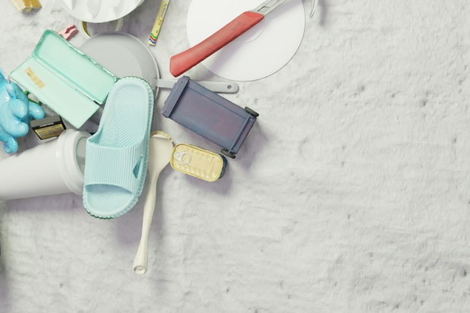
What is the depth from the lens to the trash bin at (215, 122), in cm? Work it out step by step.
Edge pixels: (169, 93), (246, 136)
Actual span across the view ~ 16.4 cm
Apparent span = sqrt((246 - 169)**2 + (136 - 93)**2) = 88 px
Focal length ~ 600 px
Distance from the camera = focal length * actual span / apparent span = 600 * 16.4 / 88 = 111.8 cm
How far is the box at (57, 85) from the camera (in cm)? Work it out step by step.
Edge pixels: (33, 51), (103, 103)
Actual span across the view ~ 17.4 cm
Apparent span = sqrt((103 - 33)**2 + (103 - 51)**2) = 87 px
Distance from the camera = focal length * actual span / apparent span = 600 * 17.4 / 87 = 120.0 cm
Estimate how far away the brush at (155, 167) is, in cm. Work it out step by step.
Edge pixels: (163, 131), (143, 274)
Actual span across the view ~ 27.3 cm
Apparent span = sqrt((163 - 143)**2 + (274 - 131)**2) = 144 px
Distance from the camera = focal length * actual span / apparent span = 600 * 27.3 / 144 = 113.8 cm
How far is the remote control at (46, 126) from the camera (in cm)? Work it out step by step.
Edge pixels: (31, 129), (64, 122)
Actual span across the view ~ 6.6 cm
Apparent span = sqrt((64 - 31)**2 + (129 - 122)**2) = 34 px
Distance from the camera = focal length * actual span / apparent span = 600 * 6.6 / 34 = 116.5 cm
